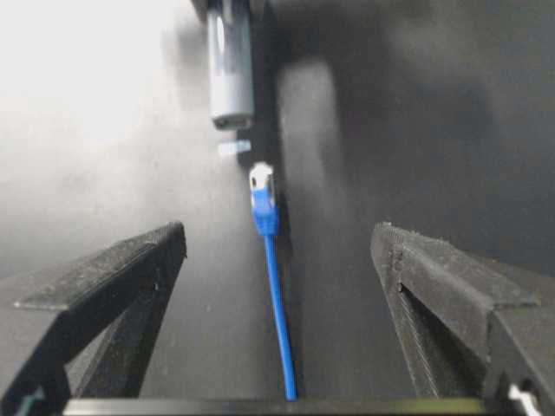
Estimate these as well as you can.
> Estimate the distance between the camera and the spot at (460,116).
30.3 centimeters
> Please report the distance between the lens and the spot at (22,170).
33.0 centimeters
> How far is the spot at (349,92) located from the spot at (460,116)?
6.2 centimeters
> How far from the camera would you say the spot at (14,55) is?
35.8 centimeters
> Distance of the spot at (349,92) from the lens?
31.7 centimeters
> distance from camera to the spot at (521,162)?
29.0 centimeters
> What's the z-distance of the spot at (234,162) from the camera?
31.2 centimeters
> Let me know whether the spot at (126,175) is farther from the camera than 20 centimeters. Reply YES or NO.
YES
